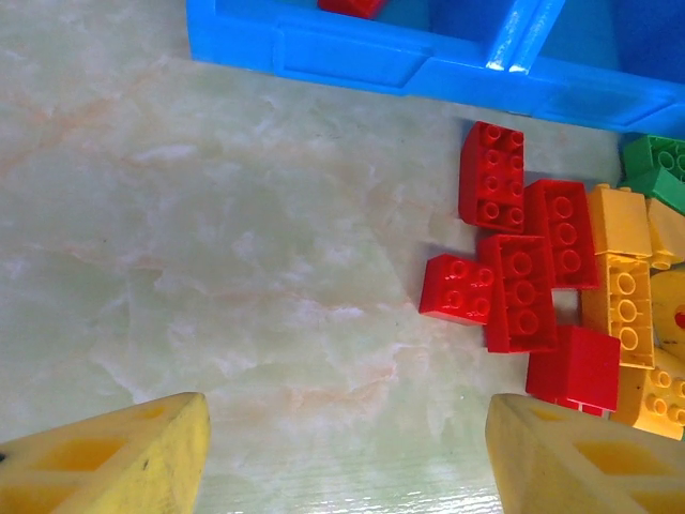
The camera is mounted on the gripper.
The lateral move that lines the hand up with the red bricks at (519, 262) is 9.5 cm right.
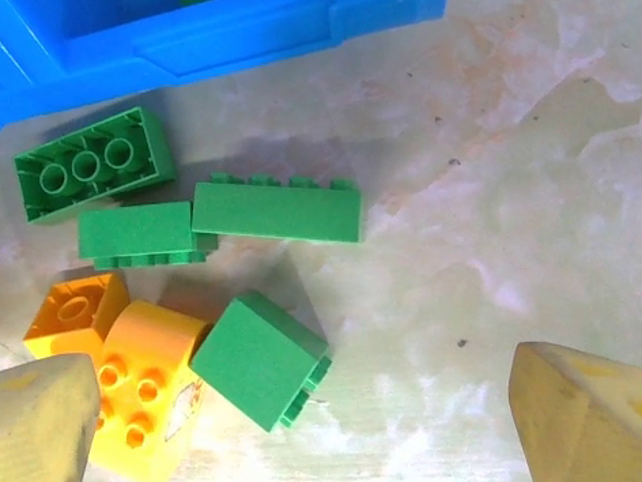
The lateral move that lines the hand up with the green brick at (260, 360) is 1.4 cm left.
